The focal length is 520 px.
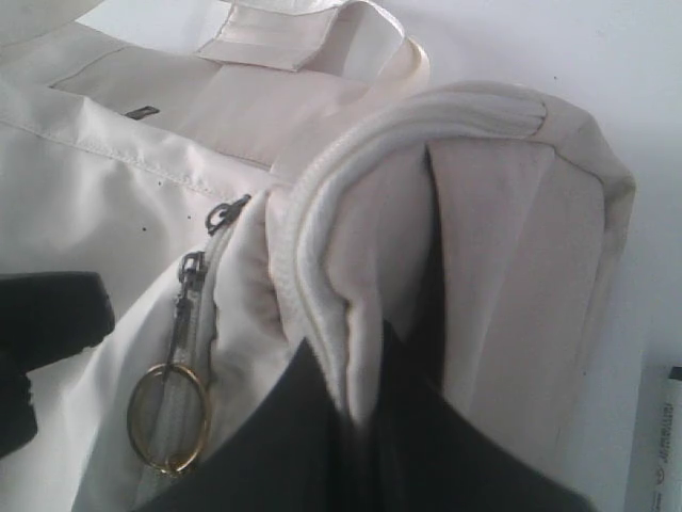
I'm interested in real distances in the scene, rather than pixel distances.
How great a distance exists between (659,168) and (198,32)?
30.9 cm

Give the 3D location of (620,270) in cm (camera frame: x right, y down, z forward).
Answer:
(13.6, 1.8, 25.6)

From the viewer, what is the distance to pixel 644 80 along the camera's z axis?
11.15 inches

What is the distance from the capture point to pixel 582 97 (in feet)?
0.950

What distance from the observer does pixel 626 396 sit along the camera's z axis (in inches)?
9.31

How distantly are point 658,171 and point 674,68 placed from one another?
2.37 inches

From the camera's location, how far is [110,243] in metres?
0.272

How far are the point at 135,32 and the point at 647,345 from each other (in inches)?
15.70

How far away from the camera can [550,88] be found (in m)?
0.296

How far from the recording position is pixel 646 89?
0.924 ft

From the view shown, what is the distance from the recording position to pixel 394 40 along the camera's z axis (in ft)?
1.117

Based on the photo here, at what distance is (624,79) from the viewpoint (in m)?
0.286

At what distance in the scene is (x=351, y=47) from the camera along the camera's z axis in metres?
0.348

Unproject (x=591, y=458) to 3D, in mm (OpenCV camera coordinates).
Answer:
(111, 99, 233)

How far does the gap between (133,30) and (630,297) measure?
386 millimetres

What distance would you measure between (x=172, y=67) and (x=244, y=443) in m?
0.325

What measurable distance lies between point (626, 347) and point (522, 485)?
0.698 ft

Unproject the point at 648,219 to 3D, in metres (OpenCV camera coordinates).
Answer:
(0.152, -0.007, 0.261)
